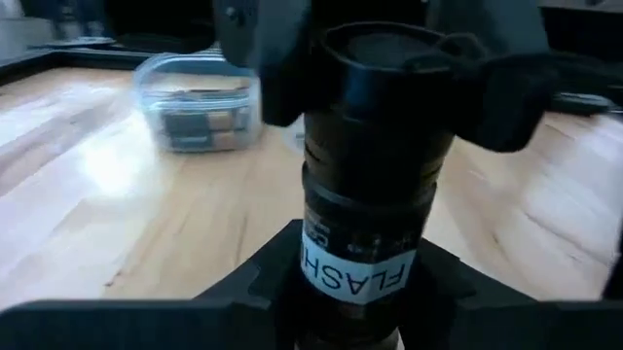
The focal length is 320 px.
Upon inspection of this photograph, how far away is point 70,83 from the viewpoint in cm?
36.9

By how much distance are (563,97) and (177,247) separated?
47.7 centimetres

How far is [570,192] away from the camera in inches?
9.39

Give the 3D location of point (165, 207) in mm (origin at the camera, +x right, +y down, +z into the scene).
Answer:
(-88, 18, 187)

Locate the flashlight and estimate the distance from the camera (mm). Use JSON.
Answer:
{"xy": [375, 166], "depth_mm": 54}

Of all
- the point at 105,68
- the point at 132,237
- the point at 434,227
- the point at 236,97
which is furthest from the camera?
the point at 105,68

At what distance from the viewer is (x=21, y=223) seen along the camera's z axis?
0.166 metres

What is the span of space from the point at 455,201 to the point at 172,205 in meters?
0.183

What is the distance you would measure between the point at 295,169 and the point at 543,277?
16.3 centimetres

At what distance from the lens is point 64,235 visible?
0.161 m

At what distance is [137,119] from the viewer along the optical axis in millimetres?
295

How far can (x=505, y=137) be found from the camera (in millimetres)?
47

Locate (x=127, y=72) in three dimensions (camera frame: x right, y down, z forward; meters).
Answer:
(-0.254, -0.143, 0.424)

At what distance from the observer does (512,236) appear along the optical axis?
0.187m

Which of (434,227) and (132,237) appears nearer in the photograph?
(132,237)

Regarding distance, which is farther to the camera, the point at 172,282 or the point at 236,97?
the point at 236,97

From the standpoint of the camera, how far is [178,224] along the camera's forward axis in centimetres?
17.6

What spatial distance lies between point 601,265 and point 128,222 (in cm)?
26.1
